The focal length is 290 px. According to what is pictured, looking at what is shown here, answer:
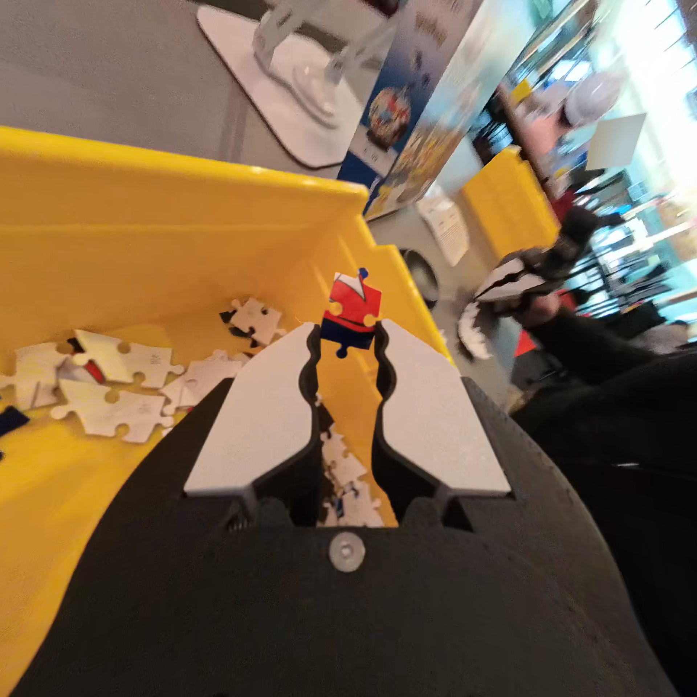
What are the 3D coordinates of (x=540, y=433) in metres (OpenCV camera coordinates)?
(0.244, 0.108, 0.372)

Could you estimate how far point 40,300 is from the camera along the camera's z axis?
4.15 inches

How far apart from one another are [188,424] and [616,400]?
419mm

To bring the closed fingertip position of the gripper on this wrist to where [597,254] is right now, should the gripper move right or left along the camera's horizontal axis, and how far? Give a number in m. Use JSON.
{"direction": "right", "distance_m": 2.981}

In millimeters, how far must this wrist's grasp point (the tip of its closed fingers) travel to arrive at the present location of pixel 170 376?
101

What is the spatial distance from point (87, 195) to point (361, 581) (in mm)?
114

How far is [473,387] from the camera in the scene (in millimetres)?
89

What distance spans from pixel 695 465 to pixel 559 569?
1.063ft

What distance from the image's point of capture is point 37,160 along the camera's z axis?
0.068m

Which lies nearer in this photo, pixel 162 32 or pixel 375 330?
pixel 375 330

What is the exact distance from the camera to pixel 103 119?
0.595 feet

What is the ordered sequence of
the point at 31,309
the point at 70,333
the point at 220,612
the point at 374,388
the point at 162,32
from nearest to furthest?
the point at 220,612, the point at 31,309, the point at 70,333, the point at 374,388, the point at 162,32

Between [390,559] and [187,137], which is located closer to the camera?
[390,559]

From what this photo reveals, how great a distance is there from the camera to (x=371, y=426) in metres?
0.193

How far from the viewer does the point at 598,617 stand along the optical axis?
0.045 meters

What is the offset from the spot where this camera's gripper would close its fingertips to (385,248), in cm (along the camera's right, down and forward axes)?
(2.0, -4.4, 1.5)

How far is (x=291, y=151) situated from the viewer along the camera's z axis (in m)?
0.287

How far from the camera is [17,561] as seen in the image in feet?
0.346

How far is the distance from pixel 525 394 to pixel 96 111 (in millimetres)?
610

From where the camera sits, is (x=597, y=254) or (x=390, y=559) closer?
(x=390, y=559)

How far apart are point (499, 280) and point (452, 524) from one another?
463 millimetres

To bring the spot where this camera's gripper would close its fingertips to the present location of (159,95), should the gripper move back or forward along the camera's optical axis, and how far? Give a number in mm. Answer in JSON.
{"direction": "forward", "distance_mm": 71}

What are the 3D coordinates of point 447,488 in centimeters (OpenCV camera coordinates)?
(2.1, 3.0, 6.2)

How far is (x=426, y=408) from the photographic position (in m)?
0.082

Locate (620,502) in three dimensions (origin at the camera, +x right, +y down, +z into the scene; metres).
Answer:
(0.249, 0.141, 0.267)

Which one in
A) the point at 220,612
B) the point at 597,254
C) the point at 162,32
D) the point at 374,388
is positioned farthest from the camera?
the point at 597,254
